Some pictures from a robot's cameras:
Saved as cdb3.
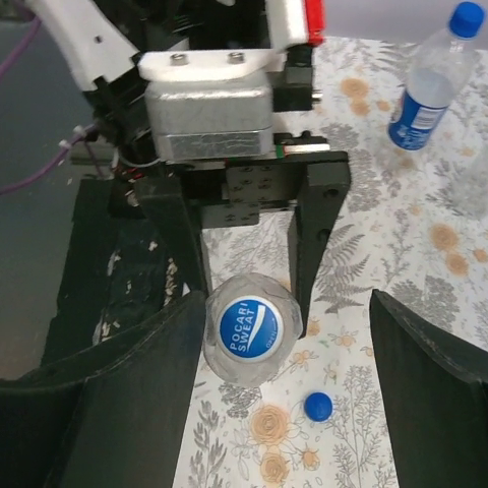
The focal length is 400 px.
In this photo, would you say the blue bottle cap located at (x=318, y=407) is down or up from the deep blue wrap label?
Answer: Down
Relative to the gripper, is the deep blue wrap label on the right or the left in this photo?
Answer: Right
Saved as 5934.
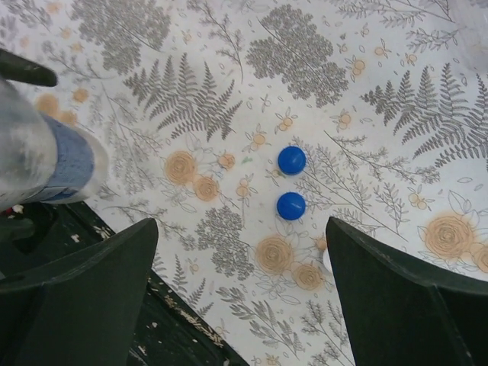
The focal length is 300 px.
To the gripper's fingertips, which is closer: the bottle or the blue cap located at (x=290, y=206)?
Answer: The bottle
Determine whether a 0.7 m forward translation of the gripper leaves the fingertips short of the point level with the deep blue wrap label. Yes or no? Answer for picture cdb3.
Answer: No
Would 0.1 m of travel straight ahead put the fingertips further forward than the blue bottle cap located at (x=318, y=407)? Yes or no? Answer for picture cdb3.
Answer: Yes
